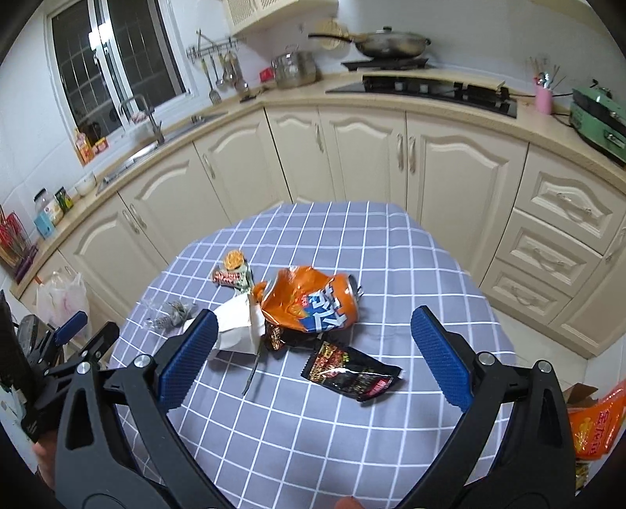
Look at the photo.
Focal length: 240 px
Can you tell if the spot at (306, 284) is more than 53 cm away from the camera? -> No.
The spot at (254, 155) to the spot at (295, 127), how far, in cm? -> It comes to 29.8 cm.
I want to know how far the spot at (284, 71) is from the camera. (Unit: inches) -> 47.6 in.
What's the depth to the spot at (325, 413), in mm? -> Close to 190 mm.
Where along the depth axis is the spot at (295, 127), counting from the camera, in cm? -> Its depth is about 107.6 cm.
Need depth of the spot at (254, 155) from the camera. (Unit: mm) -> I'd estimate 1234 mm.
